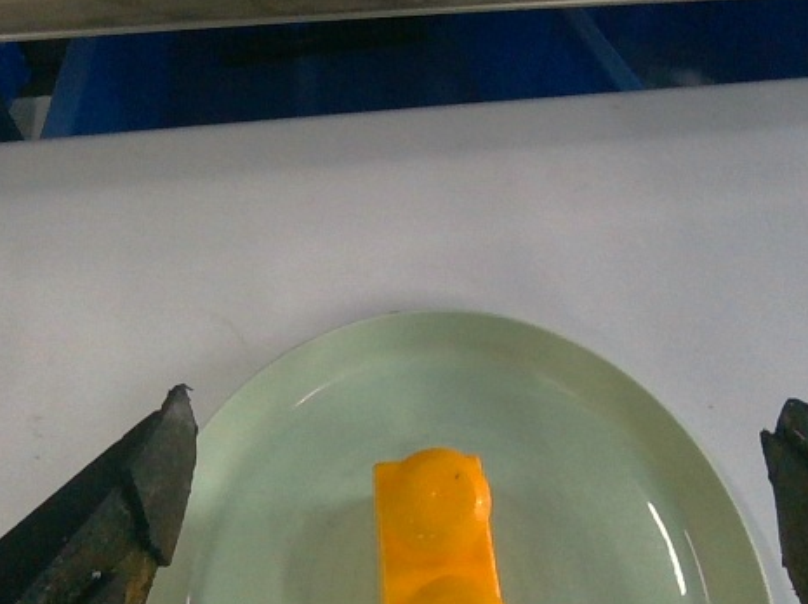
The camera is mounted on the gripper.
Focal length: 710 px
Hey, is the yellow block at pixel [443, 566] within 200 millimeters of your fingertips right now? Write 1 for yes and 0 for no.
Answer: 1
